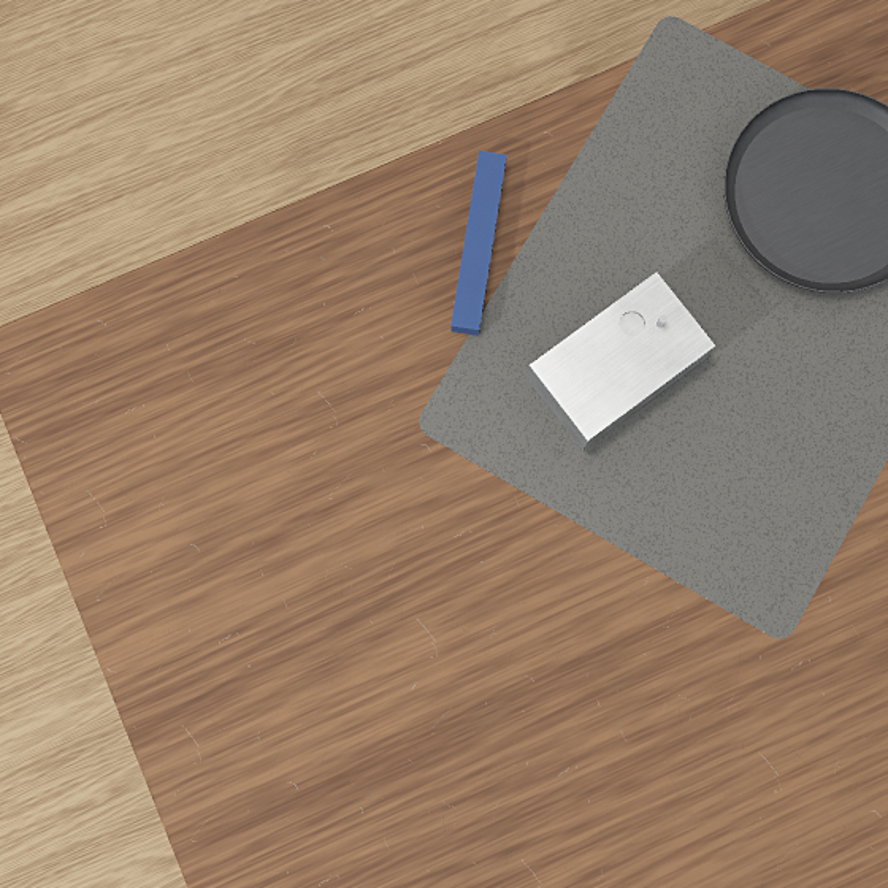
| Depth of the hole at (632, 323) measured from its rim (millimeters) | 4 |
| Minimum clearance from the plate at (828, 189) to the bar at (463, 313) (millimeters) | 171 |
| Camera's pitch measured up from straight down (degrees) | 10 |
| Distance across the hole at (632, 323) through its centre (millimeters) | 19 |
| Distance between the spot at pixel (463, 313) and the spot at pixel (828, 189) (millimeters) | 307 |
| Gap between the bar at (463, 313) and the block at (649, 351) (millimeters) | 49 |
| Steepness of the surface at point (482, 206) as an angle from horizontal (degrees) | 0 |
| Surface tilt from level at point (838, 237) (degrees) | 0 |
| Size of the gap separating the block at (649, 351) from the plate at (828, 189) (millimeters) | 74 |
